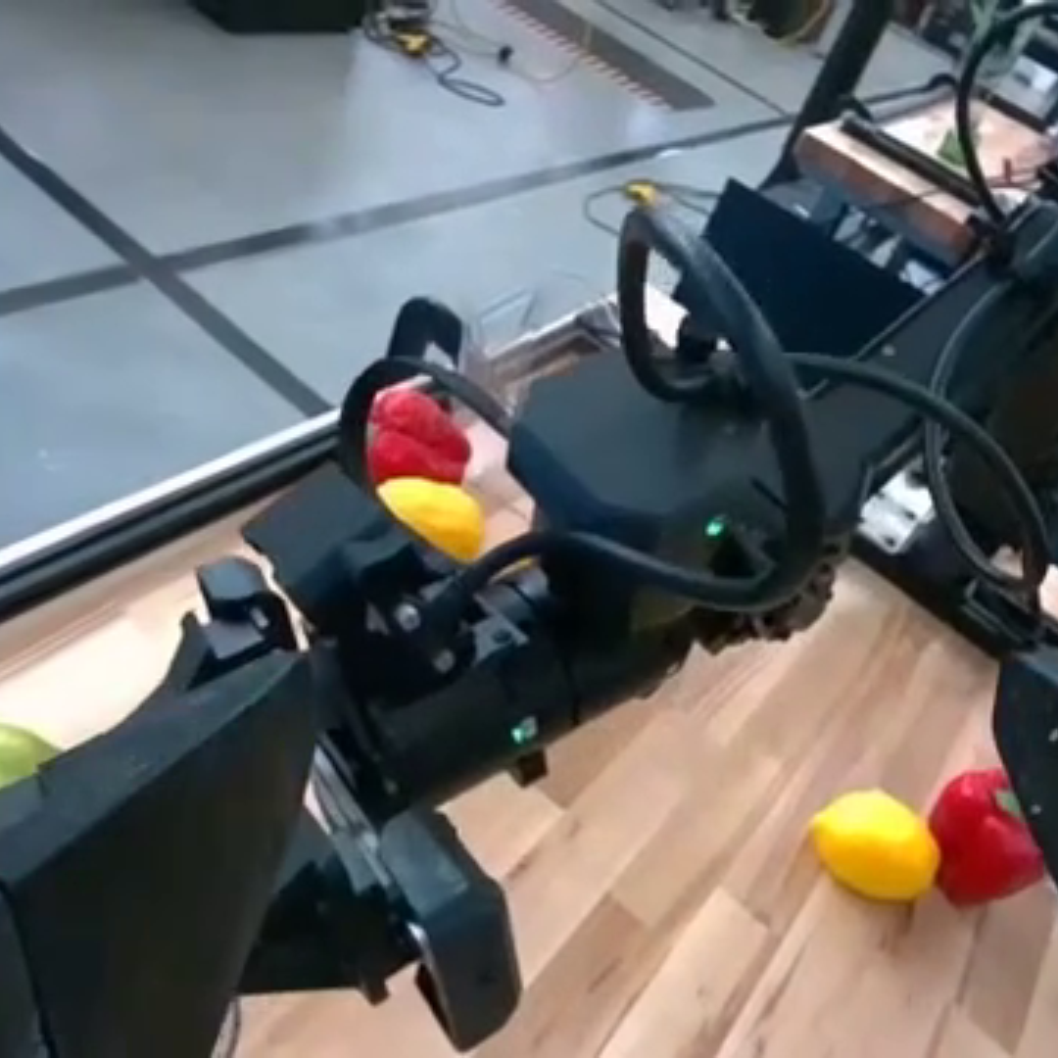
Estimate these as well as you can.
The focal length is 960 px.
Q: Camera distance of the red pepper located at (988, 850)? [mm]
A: Relative to the camera, the red pepper located at (988, 850) sits at a depth of 534mm.
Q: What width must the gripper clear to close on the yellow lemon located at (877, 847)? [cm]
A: The width across the yellow lemon located at (877, 847) works out to 6.8cm.
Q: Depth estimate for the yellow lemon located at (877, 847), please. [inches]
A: The yellow lemon located at (877, 847) lies at roughly 21.0in from the camera.
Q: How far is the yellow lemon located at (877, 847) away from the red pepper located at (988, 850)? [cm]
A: The yellow lemon located at (877, 847) and the red pepper located at (988, 850) sit about 6.4cm from each other.
